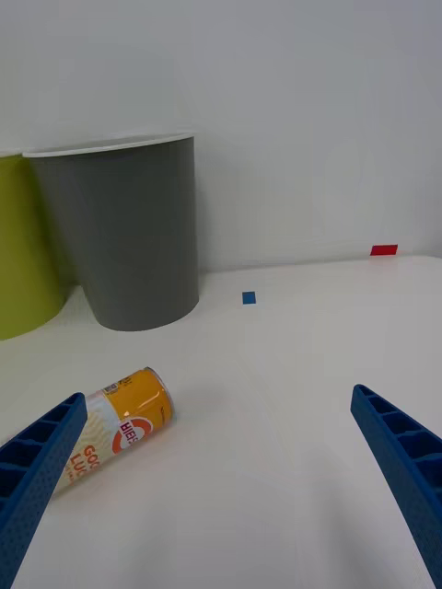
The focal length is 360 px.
**Question:** Relative to the camera, is the spot at pixel 97,282 nearer than the spot at pixel 73,516? Return a boolean.
**Answer:** false

**Question:** Can you tell how far the spot at pixel 277,312 is from the camera?
**Answer:** 494 millimeters

**Question:** What's the spatial distance between the spot at pixel 68,476 and the spot at pixel 73,516?
**Answer:** 28 millimeters

**Question:** Depth check: is the spot at pixel 68,476 in front of the spot at pixel 273,24 from the camera's point of view? Return a boolean.
**Answer:** true

